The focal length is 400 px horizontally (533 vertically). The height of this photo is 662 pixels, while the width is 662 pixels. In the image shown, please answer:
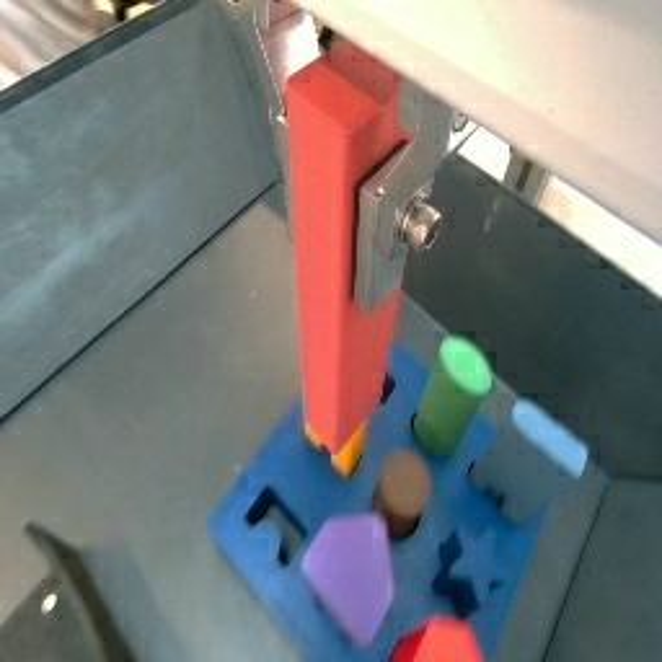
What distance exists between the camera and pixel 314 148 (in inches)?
4.67

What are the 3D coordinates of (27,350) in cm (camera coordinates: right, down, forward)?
(-33.4, 1.7, 45.0)

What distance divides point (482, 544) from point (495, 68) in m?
0.291

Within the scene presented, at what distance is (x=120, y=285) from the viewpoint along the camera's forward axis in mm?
498

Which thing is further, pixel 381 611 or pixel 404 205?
pixel 381 611

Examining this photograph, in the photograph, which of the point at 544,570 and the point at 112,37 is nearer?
the point at 544,570

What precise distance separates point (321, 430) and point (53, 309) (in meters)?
0.402

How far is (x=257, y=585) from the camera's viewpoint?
0.333m

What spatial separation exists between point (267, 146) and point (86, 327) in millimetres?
306

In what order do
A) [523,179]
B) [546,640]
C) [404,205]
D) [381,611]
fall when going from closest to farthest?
[404,205] → [381,611] → [546,640] → [523,179]

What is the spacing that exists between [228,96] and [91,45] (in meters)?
0.166

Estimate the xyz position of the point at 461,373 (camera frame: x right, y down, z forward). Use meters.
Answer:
(0.104, 0.024, 0.303)

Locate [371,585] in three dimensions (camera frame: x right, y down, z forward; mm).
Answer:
(28, 115, 241)

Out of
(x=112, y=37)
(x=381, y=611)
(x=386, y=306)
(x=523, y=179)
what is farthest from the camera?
(x=112, y=37)

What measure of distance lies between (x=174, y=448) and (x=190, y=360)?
82 mm

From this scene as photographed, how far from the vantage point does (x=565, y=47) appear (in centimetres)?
6.1

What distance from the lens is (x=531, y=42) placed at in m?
0.064

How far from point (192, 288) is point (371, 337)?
0.395 metres

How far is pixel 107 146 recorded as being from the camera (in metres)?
0.483

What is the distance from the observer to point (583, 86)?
0.062 metres

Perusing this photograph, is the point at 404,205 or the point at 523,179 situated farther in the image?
the point at 523,179

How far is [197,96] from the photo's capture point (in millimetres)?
534

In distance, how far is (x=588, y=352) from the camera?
393 millimetres
